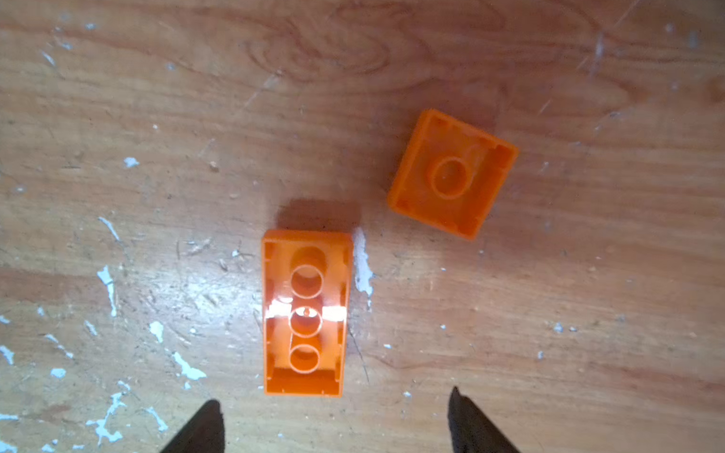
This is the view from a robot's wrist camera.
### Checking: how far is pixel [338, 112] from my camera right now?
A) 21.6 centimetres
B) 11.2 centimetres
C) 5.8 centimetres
B

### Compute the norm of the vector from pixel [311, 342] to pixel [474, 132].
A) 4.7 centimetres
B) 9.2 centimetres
B

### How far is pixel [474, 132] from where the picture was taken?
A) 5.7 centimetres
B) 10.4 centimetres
B

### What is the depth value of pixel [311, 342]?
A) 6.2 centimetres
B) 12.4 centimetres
B

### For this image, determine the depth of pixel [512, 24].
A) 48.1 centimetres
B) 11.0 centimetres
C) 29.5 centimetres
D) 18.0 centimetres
B

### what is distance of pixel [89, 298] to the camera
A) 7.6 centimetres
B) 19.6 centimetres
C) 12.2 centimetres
C

